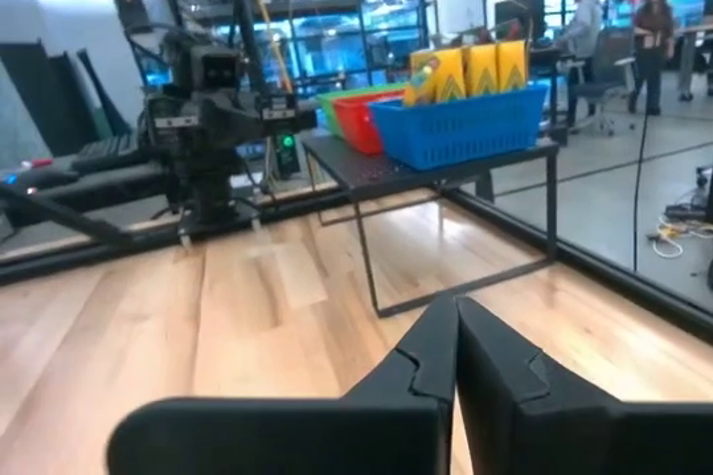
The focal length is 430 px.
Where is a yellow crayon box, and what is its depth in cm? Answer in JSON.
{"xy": [509, 49], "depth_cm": 38.6}
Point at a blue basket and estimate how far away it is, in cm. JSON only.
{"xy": [457, 131], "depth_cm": 37.5}
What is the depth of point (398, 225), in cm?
65.0
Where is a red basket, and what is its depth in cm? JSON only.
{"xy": [351, 106], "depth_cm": 45.7}
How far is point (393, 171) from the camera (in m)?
0.406
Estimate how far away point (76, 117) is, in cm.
453.4
